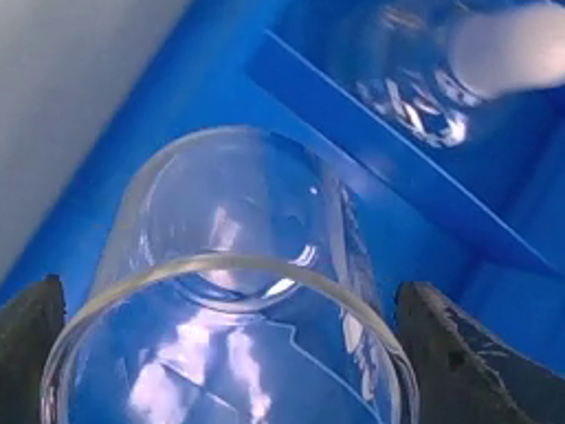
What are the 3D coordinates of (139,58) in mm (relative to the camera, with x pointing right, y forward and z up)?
(-56, 333, 60)

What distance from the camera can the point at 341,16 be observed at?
364 millimetres

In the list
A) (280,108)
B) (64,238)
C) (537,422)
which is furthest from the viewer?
(280,108)

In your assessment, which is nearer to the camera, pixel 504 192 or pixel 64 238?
pixel 64 238

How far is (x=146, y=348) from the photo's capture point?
0.136 m

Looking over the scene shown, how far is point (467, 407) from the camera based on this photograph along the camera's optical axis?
0.330 feet

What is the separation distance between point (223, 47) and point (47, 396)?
0.515 feet

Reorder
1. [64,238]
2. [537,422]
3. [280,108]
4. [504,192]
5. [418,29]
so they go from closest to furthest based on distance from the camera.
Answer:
[537,422]
[64,238]
[418,29]
[280,108]
[504,192]

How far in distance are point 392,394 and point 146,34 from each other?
0.236 m

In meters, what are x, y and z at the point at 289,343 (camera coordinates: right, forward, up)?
(0.001, 0.137, -0.021)

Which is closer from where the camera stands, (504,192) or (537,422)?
(537,422)

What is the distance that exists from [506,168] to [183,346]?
302 millimetres

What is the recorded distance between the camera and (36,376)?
120 millimetres

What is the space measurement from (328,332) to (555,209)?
278 millimetres

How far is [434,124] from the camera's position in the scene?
328 millimetres

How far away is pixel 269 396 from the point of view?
13.7 cm

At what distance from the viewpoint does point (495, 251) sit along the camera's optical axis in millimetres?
379

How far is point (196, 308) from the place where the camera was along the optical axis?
13.8 cm

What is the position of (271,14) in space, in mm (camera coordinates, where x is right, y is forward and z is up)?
(-4, 263, 61)

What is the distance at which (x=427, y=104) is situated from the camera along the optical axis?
32.2 centimetres

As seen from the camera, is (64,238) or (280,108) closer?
(64,238)

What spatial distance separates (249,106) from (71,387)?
233 millimetres

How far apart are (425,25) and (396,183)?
3.09 inches
